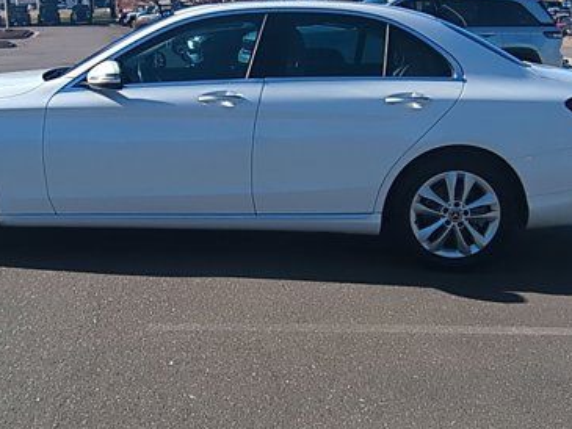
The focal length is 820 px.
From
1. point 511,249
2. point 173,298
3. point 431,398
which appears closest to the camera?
point 431,398

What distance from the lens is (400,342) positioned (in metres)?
4.31

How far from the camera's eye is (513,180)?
5.21 metres

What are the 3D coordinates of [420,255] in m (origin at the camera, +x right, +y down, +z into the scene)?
(0.84, 0.26, 5.28)

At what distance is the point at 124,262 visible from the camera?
5.40 m

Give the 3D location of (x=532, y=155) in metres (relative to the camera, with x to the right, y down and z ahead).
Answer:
(1.49, -0.36, 5.12)

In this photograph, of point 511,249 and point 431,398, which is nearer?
point 431,398

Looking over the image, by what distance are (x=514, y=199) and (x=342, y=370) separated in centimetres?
190

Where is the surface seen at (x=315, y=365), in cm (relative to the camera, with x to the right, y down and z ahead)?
(14, 72, 401)

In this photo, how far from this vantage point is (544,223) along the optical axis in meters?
5.31

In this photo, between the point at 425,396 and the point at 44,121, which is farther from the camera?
the point at 44,121

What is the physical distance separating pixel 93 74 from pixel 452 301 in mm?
2559

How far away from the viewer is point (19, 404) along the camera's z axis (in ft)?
11.6

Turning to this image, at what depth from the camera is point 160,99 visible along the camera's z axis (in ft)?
16.5

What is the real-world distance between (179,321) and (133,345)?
1.20ft

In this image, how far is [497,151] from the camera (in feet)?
16.7

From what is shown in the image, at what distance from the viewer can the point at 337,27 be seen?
17.1ft

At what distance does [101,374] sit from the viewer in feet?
12.6

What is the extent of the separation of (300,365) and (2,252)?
2.53 meters

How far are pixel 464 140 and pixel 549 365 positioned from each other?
1519 millimetres

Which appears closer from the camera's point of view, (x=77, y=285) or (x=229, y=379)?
(x=229, y=379)

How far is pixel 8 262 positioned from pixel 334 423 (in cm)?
277

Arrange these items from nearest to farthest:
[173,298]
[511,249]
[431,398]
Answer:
1. [431,398]
2. [173,298]
3. [511,249]
